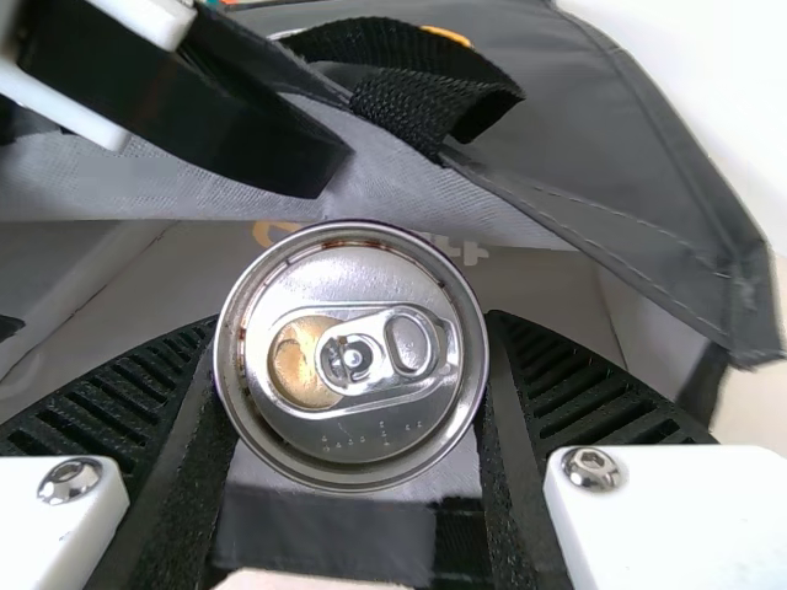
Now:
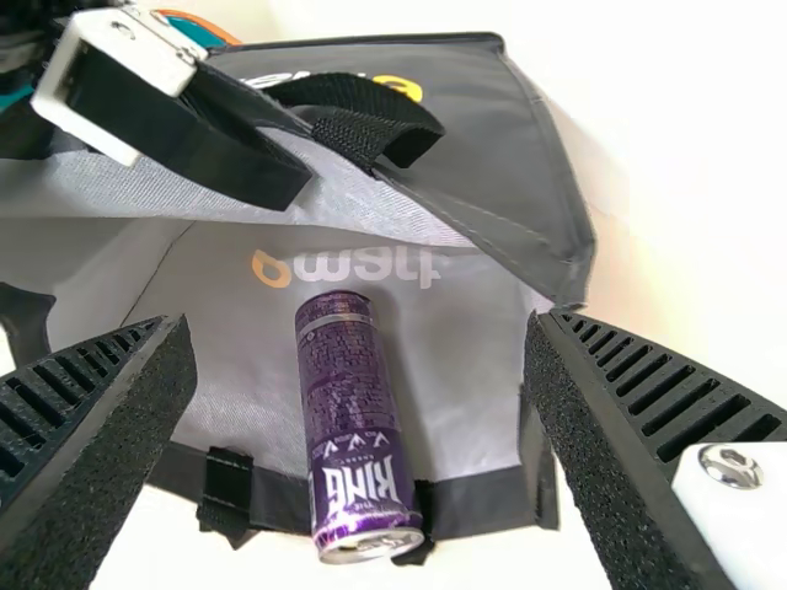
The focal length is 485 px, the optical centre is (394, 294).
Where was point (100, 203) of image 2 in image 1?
[82, 199]
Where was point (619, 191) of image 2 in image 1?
hidden
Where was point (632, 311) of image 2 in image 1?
hidden
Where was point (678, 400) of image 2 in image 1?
on the gripper
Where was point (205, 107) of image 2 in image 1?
[212, 65]
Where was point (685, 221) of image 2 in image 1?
[752, 187]
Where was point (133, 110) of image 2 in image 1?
[113, 71]
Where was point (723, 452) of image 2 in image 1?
on the gripper
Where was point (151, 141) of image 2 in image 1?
[142, 116]
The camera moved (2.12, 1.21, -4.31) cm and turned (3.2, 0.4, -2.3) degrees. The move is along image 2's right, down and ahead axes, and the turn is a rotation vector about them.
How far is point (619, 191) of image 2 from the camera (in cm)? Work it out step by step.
Match in image 1: hidden, so can't triangulate
Depth by eye ~ 44.4 cm
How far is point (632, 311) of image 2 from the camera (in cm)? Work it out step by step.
Match in image 1: hidden, so can't triangulate
Depth by eye ~ 41.6 cm
